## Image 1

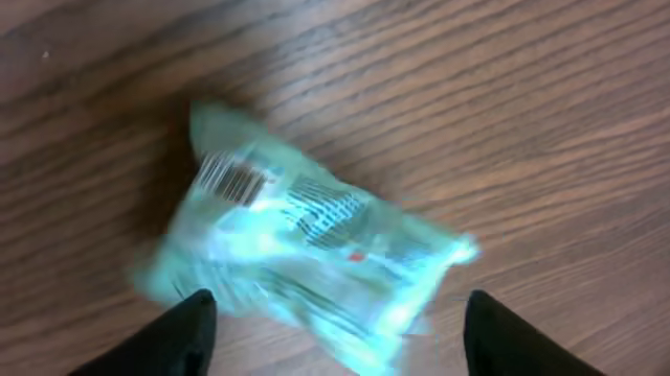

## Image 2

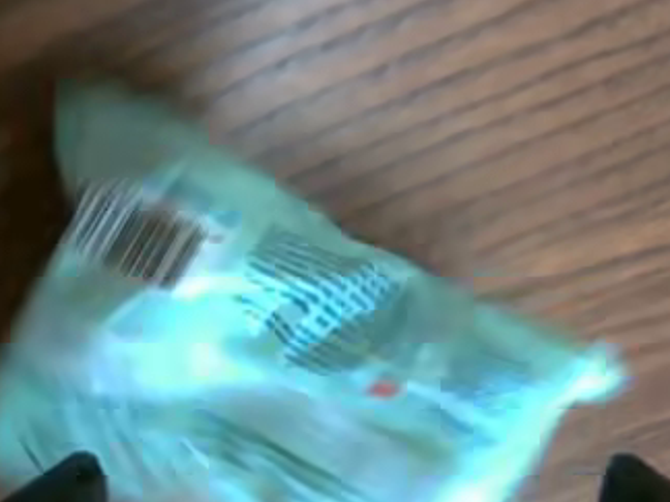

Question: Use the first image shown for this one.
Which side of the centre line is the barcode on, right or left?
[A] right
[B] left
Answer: [B]

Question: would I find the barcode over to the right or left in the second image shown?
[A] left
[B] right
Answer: [A]

